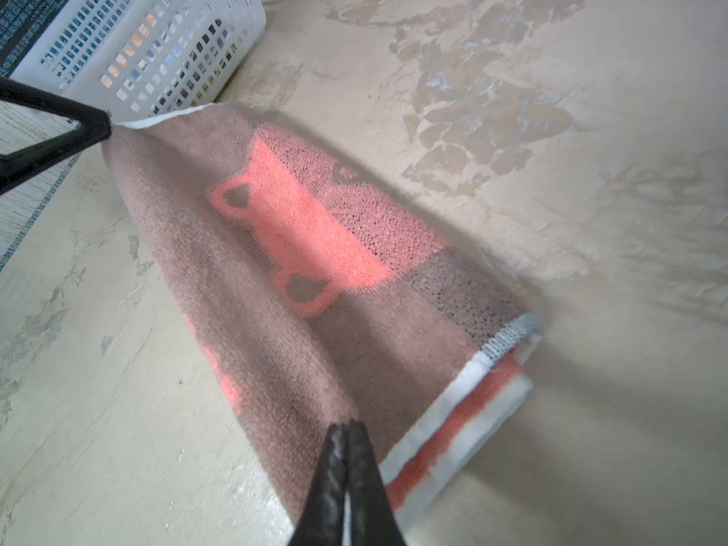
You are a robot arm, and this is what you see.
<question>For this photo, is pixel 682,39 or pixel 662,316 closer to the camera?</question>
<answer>Pixel 662,316</answer>
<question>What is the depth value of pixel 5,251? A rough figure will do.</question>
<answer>~49 centimetres</answer>
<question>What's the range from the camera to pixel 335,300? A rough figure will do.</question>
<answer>~17 centimetres</answer>
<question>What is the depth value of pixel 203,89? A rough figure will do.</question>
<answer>~31 centimetres</answer>
